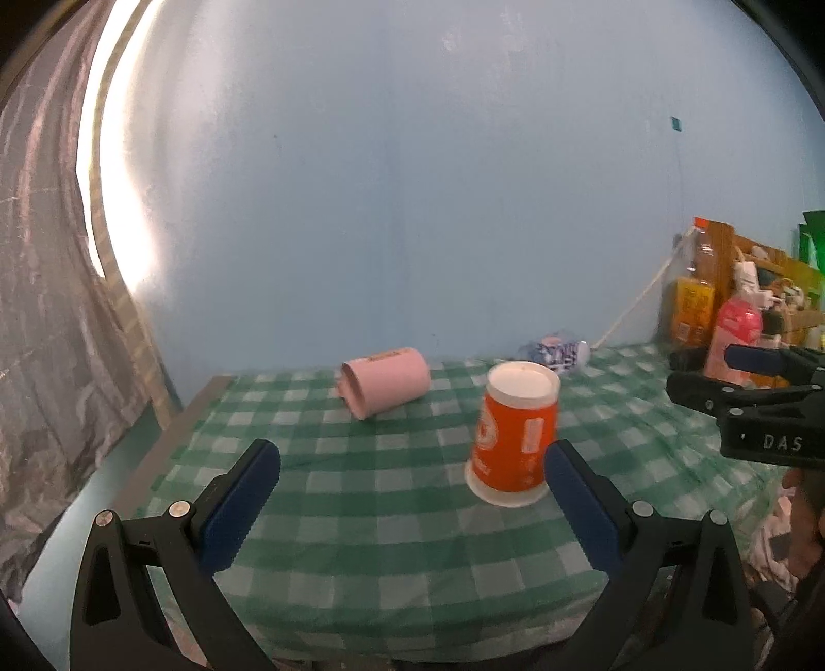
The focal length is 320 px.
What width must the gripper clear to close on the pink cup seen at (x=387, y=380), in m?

Roughly 0.068 m

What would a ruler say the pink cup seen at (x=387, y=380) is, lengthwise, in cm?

Roughly 12.7 cm

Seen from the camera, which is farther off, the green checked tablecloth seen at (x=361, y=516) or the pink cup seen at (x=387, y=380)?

The pink cup

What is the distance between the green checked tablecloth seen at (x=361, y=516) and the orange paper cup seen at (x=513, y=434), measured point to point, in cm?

Roughly 15.0 cm

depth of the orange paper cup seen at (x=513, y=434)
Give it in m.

Roughly 0.231 m

